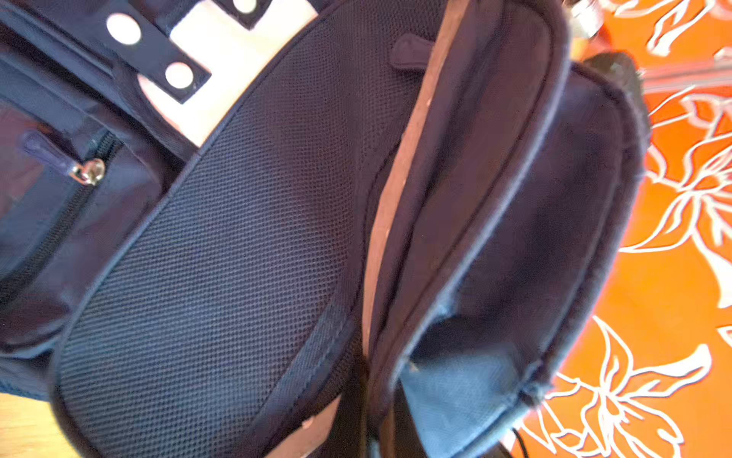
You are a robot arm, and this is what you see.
**Question:** The spot at [94, 137] is how far from the camera (millimetres)? Leave out the unit.
**Answer:** 113

**Question:** Tell me how far into the scene the spot at [662, 110] sits, measured from the camera. Answer in millimetres. Leave out the unit.
**Answer:** 559

**Question:** Distance from camera to the spot at [275, 405]: does it exceed 200 mm? Reply YES or NO.
**Answer:** NO

**Question:** Distance of the spot at [391, 214] from the lens (millimetres)? Leave out the unit.
**Answer:** 88

**Question:** How far is the spot at [309, 50] from the spot at [259, 149] (millimetres)? Leave out the unit.
**Answer:** 52

**Question:** Not the pixel distance, the real one: how far is the spot at [158, 296] from the spot at [94, 137] (millimetres)? Leave out the unit.
**Answer:** 73

**Question:** What depth does the camera see the spot at [259, 149] at (millimetres)? Leave out the unit.
**Answer:** 113

